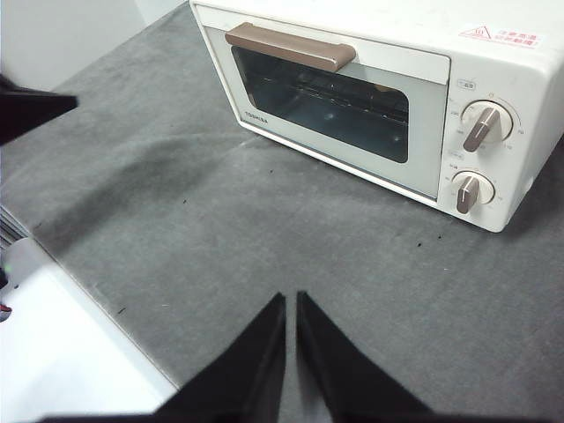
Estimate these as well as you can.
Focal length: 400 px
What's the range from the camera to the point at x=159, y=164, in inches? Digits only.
22.9
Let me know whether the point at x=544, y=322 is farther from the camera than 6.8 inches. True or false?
true
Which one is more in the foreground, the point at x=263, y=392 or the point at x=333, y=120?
point at x=263, y=392
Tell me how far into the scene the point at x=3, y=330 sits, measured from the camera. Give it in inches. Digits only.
17.8
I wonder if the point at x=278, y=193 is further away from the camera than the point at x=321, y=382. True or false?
true
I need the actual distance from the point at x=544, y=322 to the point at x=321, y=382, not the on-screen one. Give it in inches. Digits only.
13.6
